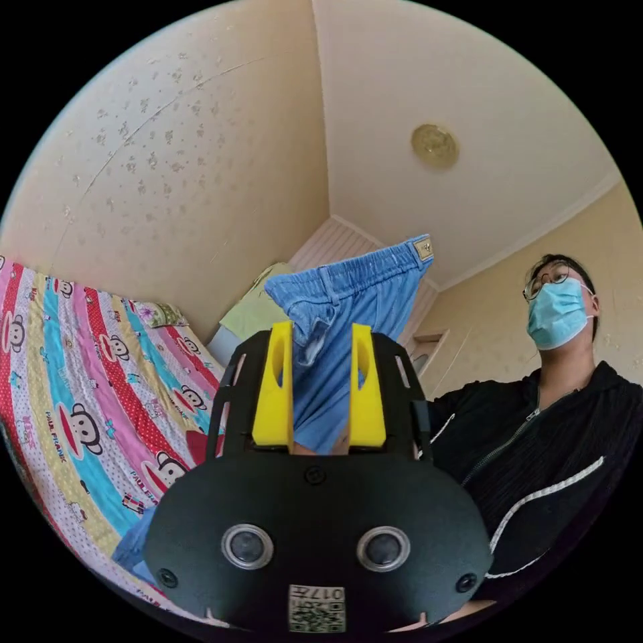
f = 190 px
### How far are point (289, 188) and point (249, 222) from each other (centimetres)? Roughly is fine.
The distance is about 66 cm.

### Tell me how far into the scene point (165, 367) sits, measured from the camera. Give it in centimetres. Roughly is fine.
Roughly 86 cm from the viewpoint.

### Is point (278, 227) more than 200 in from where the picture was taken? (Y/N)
N.

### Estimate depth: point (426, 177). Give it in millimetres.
Maybe 1546 mm.

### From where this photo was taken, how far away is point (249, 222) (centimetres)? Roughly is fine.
The depth is 165 cm.

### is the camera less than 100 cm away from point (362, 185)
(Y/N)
N.

